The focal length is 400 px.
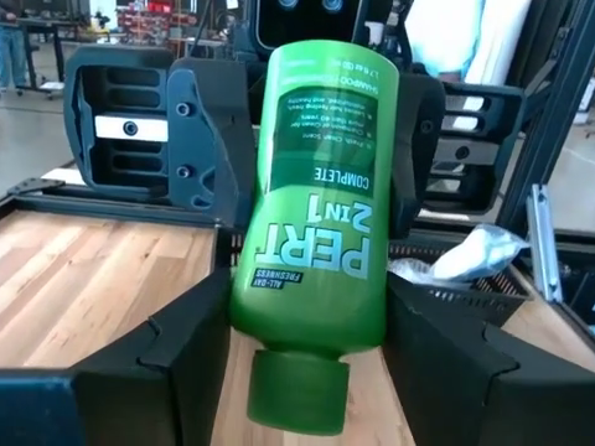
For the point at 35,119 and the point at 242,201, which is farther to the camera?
the point at 35,119

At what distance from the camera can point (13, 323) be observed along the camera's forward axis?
36.0 cm

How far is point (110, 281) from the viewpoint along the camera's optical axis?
1.441 feet

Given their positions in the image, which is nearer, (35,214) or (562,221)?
(35,214)

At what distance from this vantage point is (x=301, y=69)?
10.8 cm

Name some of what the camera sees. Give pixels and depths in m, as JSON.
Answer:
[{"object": "green shampoo bottle", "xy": [320, 211], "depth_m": 0.097}]

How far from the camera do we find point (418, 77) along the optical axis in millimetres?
159

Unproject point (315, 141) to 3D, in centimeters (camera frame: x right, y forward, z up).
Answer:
(0.4, 10.2, 2.1)

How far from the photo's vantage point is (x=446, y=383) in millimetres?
73

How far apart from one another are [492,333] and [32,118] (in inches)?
196.09

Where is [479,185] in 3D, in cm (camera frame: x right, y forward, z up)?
(8.3, 19.2, 1.7)

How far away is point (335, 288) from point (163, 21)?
481.3cm

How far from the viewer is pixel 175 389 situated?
5.9cm

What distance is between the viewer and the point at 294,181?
0.328 ft

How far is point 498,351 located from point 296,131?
0.066m

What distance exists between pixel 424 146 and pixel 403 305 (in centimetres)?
9.7

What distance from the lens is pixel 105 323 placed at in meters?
0.377

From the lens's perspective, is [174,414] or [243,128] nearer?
[174,414]
